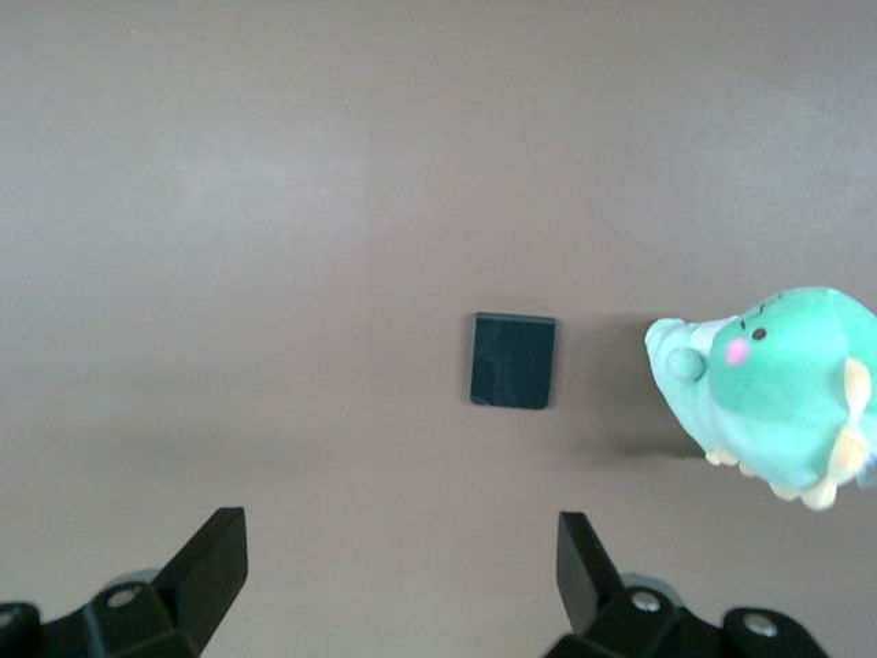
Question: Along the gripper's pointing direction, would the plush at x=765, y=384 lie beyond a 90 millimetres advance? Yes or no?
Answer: yes

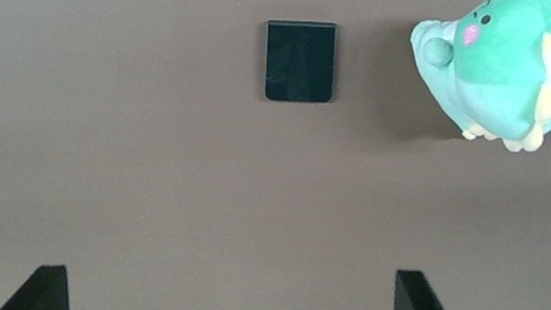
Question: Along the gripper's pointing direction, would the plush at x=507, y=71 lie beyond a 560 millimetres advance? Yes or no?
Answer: no

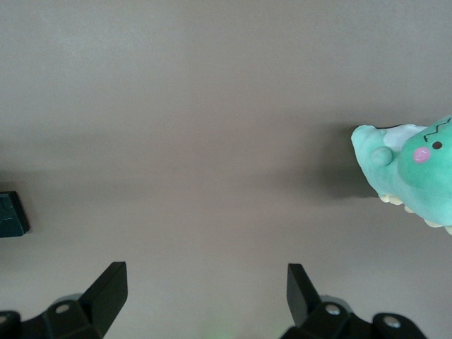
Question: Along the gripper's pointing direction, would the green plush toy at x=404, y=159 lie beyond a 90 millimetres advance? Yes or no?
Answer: yes

